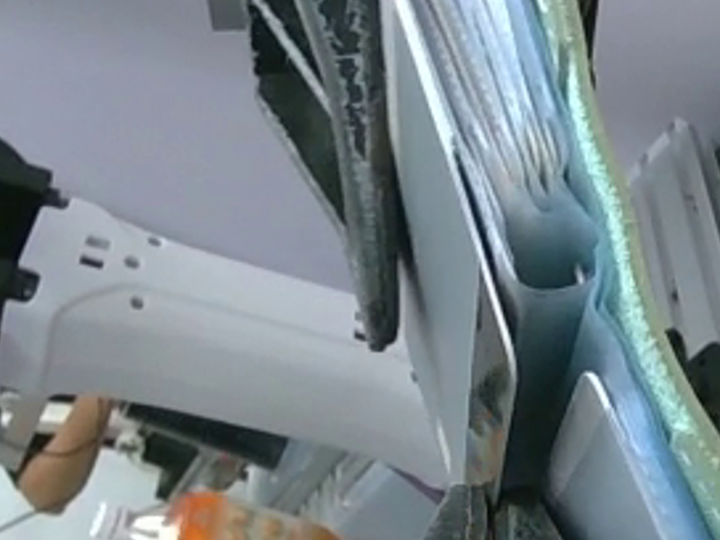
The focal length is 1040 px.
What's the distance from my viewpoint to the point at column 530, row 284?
0.11m
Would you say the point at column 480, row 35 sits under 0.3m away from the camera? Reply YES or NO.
YES
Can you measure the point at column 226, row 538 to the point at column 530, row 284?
0.79m
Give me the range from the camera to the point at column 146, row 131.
0.72m
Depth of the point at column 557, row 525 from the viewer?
0.12m
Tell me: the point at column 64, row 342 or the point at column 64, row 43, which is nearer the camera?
The point at column 64, row 342
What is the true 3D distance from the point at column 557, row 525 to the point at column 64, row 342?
0.30m
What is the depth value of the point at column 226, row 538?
0.86m
